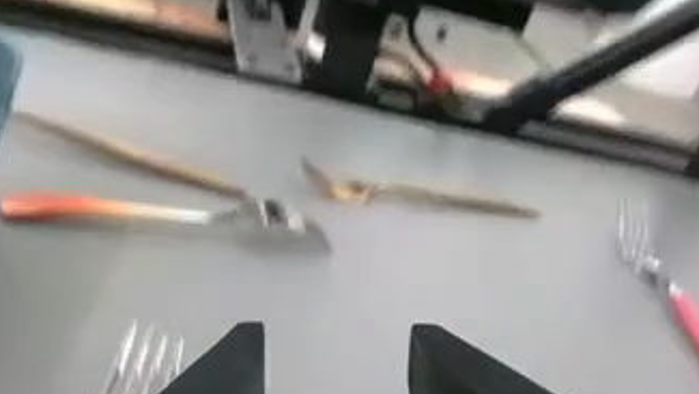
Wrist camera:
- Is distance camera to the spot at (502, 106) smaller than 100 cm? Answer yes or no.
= yes
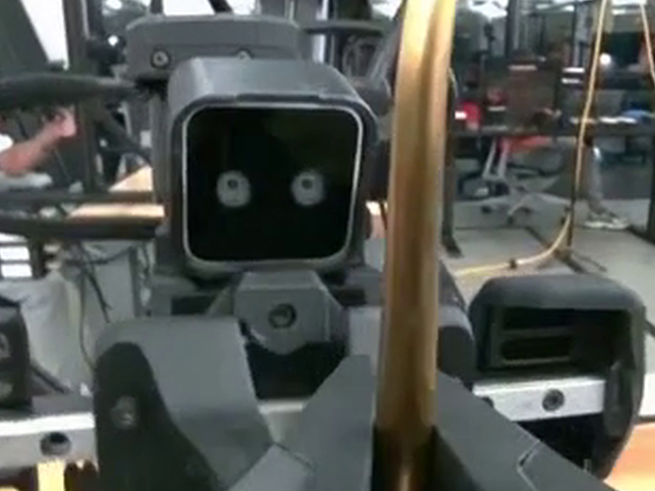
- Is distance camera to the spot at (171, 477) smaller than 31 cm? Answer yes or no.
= yes
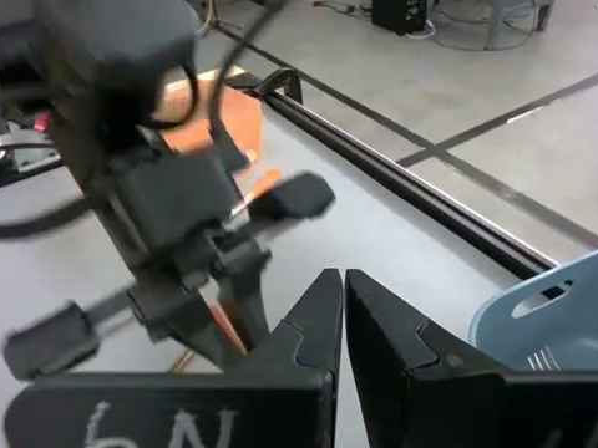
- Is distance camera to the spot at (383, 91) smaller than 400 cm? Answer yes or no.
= yes
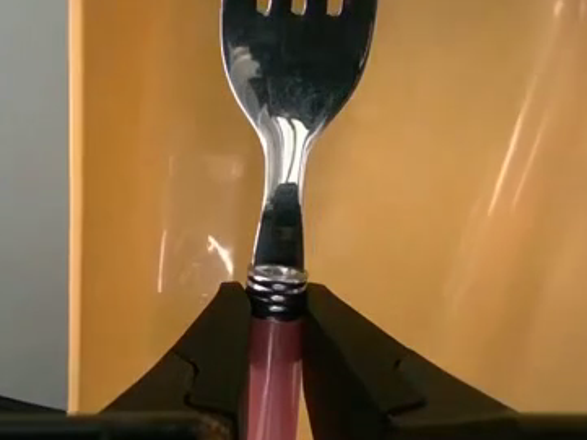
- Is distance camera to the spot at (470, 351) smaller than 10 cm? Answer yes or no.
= no
